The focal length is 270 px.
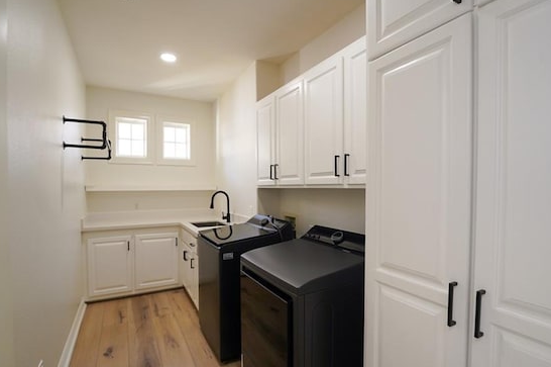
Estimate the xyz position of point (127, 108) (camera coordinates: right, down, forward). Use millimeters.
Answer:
(-2097, -1049, 3868)

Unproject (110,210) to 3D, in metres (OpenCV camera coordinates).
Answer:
(-2.28, 0.38, 3.71)

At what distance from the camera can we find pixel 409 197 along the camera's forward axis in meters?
1.01

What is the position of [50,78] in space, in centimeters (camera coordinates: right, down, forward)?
(-148, -69, 180)

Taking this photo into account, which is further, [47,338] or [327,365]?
[47,338]

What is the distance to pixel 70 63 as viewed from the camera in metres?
2.50

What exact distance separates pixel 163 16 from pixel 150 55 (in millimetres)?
738

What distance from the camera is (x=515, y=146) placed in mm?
759

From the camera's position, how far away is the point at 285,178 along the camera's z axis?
228cm

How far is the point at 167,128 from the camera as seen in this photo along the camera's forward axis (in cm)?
416

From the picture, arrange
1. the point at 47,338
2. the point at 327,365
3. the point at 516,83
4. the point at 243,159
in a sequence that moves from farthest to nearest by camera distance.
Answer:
the point at 243,159, the point at 47,338, the point at 327,365, the point at 516,83

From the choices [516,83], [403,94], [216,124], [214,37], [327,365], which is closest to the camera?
[516,83]

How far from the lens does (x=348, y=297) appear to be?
1.37 metres

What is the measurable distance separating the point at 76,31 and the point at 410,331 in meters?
3.22

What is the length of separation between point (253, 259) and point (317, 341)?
57 cm

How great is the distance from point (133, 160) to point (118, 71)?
1216mm

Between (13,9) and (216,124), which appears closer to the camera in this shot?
(13,9)

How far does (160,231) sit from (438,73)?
11.0 feet

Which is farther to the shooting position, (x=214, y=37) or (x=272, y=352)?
(x=214, y=37)

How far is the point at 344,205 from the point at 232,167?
1841mm

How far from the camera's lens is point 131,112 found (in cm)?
389

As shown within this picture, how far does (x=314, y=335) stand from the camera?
127 centimetres

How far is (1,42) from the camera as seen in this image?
68 cm
